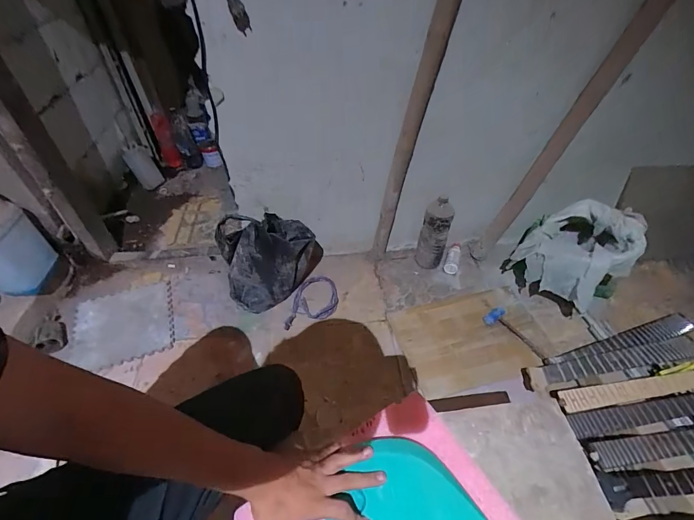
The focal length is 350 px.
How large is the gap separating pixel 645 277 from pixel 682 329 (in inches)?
7.82

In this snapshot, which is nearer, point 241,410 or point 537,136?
point 241,410

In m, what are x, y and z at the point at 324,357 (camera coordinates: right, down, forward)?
(-0.071, 0.309, 1.118)

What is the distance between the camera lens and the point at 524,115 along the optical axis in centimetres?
115.8

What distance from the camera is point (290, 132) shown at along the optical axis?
0.933m

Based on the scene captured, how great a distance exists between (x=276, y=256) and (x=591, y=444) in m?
0.971

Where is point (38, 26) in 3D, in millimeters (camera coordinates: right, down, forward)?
(-997, -757, 1135)

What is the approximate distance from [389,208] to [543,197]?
1.901 ft

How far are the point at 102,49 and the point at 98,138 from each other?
17.35 inches

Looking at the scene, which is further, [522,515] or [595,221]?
[595,221]

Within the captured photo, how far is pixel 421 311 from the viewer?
3.931ft

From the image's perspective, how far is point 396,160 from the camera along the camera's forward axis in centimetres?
120.0

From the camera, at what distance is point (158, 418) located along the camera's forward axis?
374mm

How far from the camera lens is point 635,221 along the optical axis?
1029mm

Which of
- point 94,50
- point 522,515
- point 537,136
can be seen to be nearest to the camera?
point 522,515

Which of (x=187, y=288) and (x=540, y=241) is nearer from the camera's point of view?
(x=540, y=241)

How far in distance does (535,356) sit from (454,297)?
0.312m

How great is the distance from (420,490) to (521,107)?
114.2 cm

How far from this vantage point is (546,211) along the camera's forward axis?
1.311 metres

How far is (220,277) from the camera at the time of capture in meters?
1.314

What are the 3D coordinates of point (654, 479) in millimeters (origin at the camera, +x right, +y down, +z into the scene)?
(710, 507, 810)

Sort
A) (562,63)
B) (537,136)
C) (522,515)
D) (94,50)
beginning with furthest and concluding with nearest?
(94,50), (537,136), (562,63), (522,515)

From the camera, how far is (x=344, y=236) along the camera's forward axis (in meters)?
1.447
